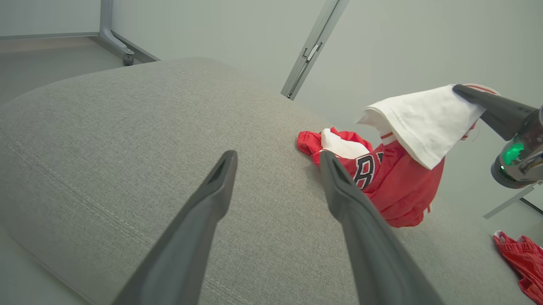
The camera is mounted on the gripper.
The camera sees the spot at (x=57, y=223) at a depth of 7.8 inches.
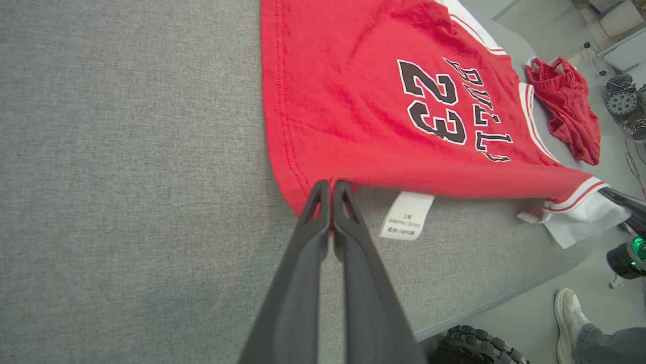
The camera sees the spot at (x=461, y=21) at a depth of 12.6 inches.
